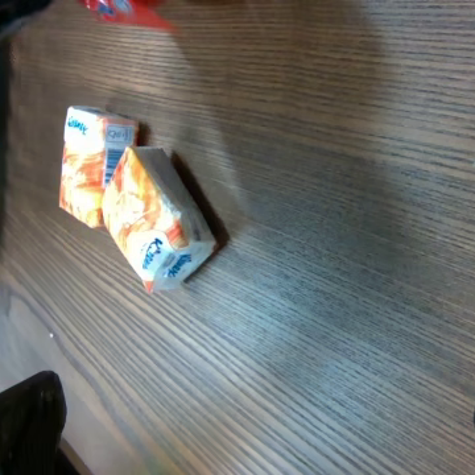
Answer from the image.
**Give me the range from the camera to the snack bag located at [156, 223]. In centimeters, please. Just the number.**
23.0

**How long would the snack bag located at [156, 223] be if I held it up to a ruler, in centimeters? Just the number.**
7.5

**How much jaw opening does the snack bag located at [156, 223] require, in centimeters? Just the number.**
5.2

